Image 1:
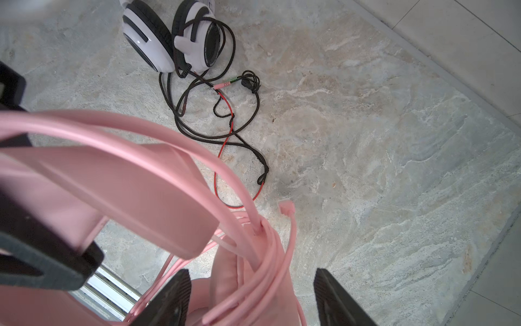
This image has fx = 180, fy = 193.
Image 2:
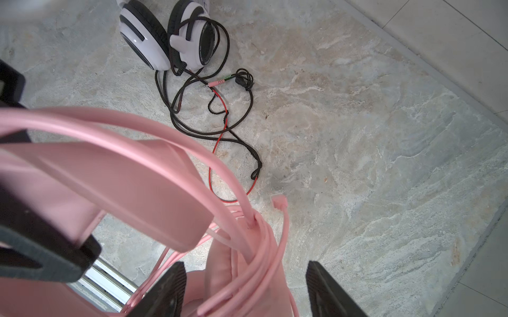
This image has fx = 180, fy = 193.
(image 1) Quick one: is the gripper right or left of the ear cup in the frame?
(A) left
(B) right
(B) right

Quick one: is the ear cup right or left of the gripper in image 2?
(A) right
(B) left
(B) left

